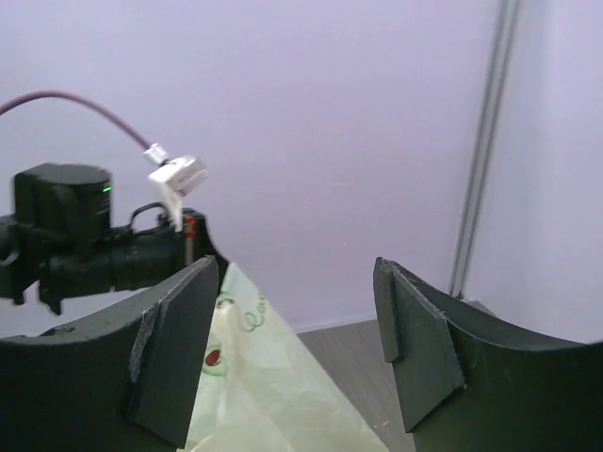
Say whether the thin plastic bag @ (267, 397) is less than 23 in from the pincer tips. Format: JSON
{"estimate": true}
